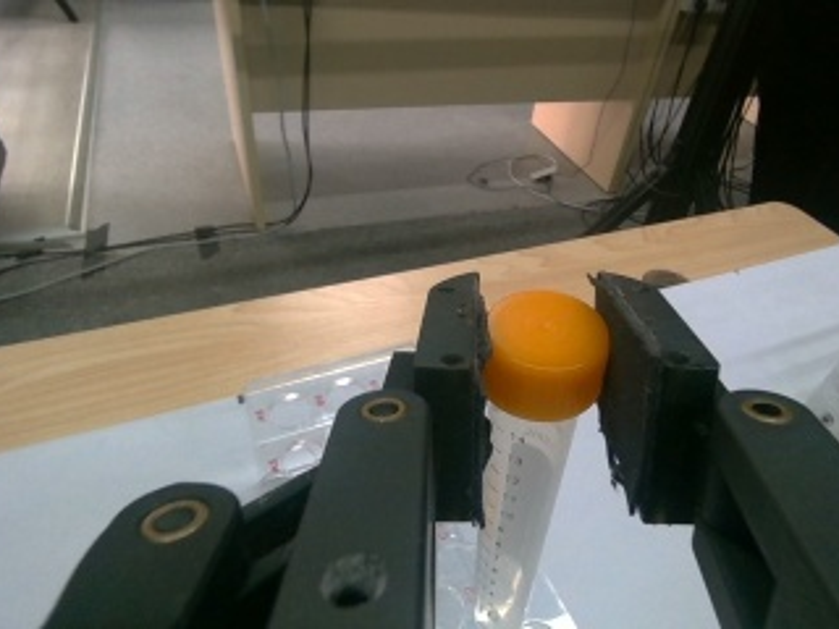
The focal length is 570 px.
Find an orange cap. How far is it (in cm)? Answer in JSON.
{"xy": [546, 362], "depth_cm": 9.5}
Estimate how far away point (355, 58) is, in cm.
132.5
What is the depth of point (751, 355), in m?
0.405
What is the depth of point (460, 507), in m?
0.083
